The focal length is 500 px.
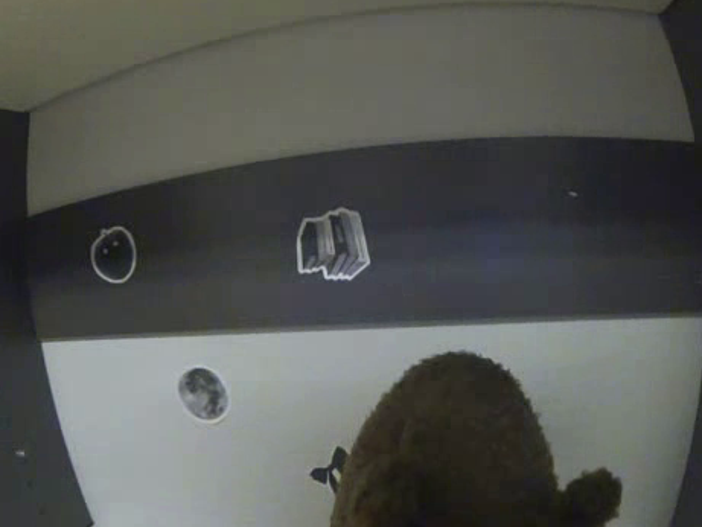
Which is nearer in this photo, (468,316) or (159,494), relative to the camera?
(468,316)

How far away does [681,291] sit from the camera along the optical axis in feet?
0.81

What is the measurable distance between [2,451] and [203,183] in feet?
0.92

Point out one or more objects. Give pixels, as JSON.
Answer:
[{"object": "small pompom", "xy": [594, 501]}]

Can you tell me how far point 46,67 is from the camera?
11.34 inches

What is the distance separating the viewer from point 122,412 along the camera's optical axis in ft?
1.09

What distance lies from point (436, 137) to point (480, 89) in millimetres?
47

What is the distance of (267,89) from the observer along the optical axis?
0.31 m

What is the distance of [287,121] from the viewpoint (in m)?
0.30

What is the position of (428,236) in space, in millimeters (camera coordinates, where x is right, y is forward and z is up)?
(45, 284, 19)

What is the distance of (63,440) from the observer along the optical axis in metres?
0.35

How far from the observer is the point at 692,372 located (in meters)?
0.24

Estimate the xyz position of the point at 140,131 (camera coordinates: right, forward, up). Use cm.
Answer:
(-15.4, 33.0, 11.9)

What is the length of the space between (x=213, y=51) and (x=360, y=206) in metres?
0.18

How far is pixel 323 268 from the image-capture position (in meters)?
0.30

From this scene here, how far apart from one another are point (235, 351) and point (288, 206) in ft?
0.37
